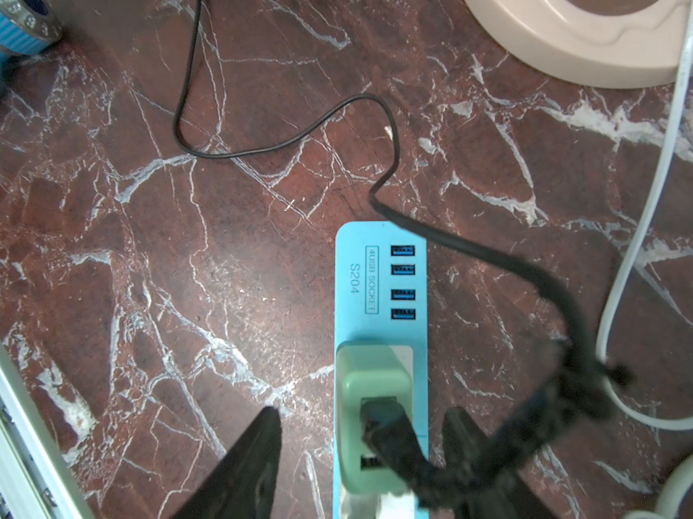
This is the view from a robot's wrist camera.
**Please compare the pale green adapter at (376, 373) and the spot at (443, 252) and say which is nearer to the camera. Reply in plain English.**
The pale green adapter at (376, 373) is the nearer one.

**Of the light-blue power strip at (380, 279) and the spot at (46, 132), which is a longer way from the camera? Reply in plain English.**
Looks like the spot at (46, 132).

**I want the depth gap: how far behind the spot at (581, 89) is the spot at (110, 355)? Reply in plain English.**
33 millimeters.

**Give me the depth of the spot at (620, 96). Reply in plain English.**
It's 171 millimeters away.

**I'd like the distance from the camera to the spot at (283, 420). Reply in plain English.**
That's 189 millimeters.

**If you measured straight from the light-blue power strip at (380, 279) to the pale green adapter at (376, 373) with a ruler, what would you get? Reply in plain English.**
approx 54 millimeters

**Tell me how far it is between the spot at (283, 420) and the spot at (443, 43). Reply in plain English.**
~250 millimeters

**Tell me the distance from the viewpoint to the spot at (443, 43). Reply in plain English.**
Its depth is about 187 millimeters.

